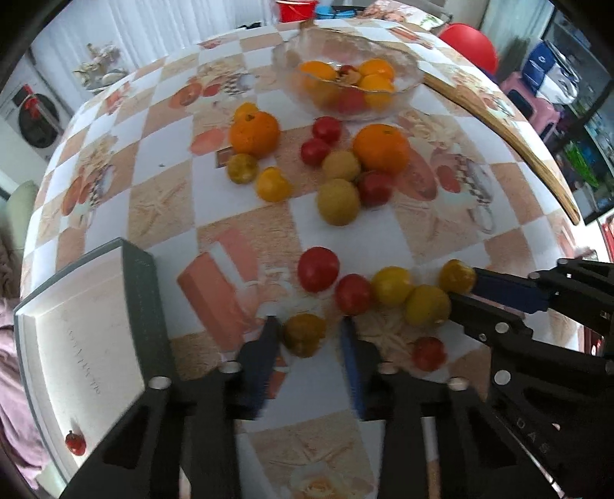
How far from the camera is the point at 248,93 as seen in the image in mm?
185

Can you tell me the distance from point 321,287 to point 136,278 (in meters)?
0.105

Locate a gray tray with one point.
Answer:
(88, 338)

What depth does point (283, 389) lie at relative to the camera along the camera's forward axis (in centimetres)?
11.8

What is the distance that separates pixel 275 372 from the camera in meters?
0.121

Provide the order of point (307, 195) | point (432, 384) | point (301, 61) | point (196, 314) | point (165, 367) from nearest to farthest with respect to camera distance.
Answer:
point (432, 384) < point (165, 367) < point (196, 314) < point (307, 195) < point (301, 61)

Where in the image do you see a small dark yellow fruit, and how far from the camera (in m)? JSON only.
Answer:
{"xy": [304, 333], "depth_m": 0.110}

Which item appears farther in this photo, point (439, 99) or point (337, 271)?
point (439, 99)

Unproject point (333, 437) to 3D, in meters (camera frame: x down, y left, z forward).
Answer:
(0.102, -0.014, 0.110)

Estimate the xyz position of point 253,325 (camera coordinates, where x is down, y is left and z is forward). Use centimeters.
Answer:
(3.5, 3.2, 12.8)

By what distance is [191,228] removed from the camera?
0.474ft

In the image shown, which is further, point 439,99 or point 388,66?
point 439,99

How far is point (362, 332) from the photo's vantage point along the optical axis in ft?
0.419

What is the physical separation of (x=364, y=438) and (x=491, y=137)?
30.1 cm

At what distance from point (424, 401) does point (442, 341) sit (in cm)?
7.7

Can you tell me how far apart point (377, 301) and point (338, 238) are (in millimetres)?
44

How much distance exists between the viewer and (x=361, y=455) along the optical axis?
0.105 metres

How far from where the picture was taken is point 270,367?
3.46 inches

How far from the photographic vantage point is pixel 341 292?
0.390 ft
